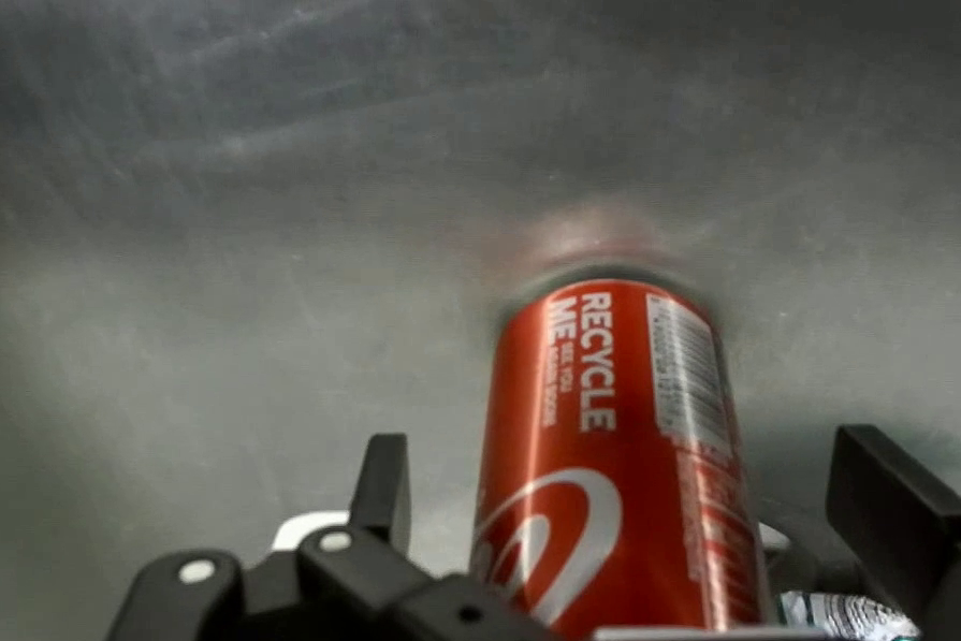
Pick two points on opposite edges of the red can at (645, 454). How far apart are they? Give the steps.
Real span ≈ 5.1 cm
Opposite edges: (480, 469), (739, 446)
Span in pixels = √((739 − 480)² + (469 − 446)²) = 260 px
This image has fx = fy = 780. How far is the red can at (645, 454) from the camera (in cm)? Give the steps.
Distance from the camera = focal length × real span / span in pixels = 780 × 5.1 / 260 = 15.3 cm
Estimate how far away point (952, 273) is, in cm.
17.2
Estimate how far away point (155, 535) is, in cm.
24.0
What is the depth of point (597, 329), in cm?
16.5
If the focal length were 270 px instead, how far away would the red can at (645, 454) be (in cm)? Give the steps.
Distance from the camera = focal length × real span / span in pixels = 270 × 5.1 / 260 = 5.3 cm
